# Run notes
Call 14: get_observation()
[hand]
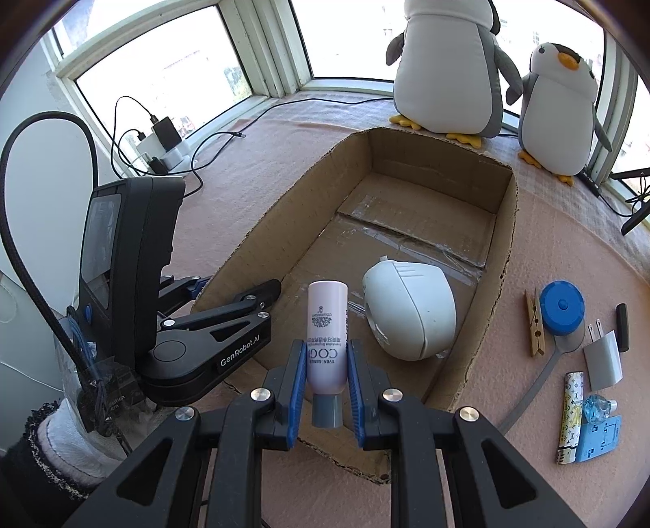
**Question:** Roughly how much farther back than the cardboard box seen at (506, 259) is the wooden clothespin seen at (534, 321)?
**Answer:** 2.6 centimeters

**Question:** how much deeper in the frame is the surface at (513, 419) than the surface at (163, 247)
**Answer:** 4.2 centimeters

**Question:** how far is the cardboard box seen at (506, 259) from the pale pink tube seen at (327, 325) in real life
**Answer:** 11.8 centimeters

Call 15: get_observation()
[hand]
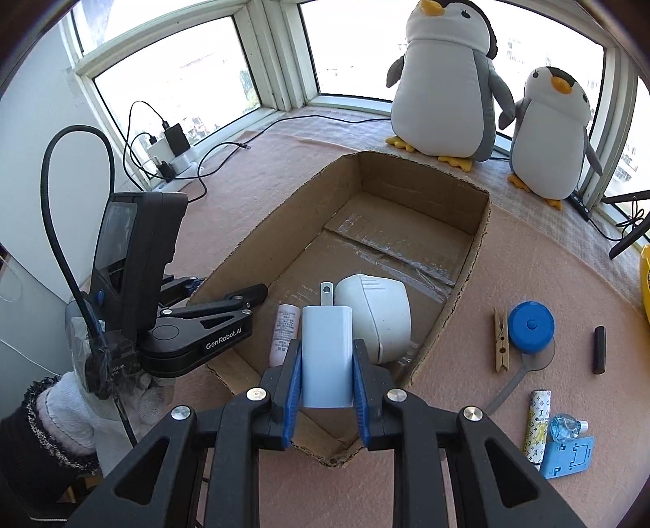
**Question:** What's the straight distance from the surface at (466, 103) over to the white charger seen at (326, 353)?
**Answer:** 36.7 centimeters

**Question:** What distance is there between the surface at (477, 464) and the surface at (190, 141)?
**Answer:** 66.8 centimeters

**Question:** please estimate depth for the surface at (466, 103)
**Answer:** 24.1 centimeters

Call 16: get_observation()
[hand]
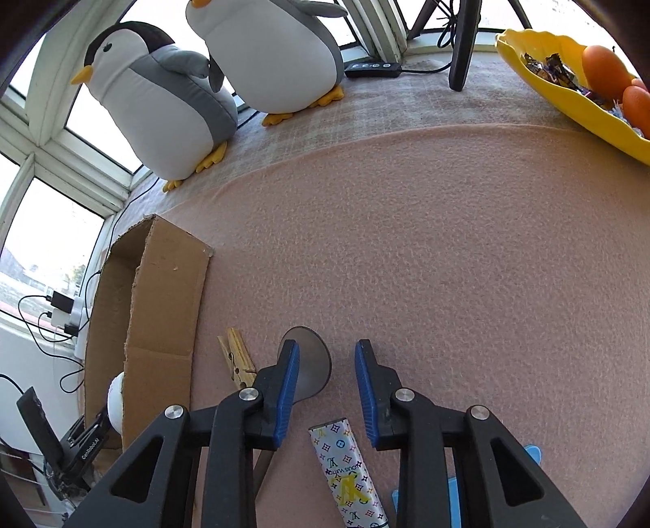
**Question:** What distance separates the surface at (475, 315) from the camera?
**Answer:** 10.7 centimeters

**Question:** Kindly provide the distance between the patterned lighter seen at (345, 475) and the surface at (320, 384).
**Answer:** 5.2 centimeters

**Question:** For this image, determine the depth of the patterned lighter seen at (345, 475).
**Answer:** 9.7 centimeters

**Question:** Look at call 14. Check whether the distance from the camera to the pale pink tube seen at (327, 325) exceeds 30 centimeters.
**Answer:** no

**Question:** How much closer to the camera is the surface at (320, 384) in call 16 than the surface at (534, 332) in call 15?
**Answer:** 3.3 centimeters

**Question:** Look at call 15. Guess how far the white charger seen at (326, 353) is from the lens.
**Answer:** 10.3 centimeters

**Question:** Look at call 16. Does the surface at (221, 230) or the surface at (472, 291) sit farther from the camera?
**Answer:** the surface at (221, 230)

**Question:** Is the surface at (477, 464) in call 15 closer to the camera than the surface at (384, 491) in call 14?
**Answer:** yes

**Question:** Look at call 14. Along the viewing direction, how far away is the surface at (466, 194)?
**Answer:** 22.0 centimeters

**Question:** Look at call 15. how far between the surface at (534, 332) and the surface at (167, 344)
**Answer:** 27.4 centimeters

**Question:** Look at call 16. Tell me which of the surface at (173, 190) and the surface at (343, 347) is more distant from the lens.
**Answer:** the surface at (173, 190)

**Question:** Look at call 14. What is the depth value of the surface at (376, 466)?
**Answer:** 9.7 centimeters

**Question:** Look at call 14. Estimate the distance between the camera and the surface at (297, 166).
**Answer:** 31.7 centimeters

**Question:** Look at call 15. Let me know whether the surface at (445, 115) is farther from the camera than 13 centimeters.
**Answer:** yes

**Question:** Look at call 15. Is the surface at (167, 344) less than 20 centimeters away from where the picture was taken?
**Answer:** yes

